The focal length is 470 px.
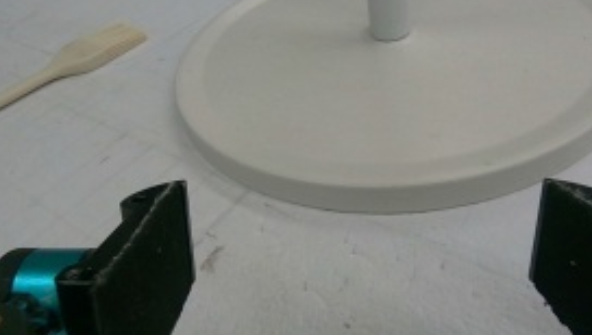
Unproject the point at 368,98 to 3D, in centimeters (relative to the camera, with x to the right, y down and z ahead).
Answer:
(3.0, -2.8, 19.3)

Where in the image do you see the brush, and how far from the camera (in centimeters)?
[16, 94], 26.4 centimeters

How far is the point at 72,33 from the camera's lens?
31.9cm

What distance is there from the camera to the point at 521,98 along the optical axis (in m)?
0.174

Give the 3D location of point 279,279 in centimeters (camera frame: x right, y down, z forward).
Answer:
(-0.5, 3.6, 14.9)

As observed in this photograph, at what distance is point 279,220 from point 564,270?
99mm

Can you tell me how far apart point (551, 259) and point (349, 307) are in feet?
0.206

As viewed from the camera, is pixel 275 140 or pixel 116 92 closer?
pixel 275 140

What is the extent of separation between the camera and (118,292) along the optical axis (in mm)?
68

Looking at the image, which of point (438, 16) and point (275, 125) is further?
point (438, 16)

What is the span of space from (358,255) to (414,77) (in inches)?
3.41

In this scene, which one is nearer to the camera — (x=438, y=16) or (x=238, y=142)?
(x=238, y=142)

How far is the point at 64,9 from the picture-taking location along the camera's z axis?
1.171 ft

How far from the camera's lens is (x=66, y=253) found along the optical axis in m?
0.076

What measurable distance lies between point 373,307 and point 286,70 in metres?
0.122

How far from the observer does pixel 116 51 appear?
284mm

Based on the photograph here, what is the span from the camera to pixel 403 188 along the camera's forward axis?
157 mm

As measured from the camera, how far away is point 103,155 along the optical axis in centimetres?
20.9
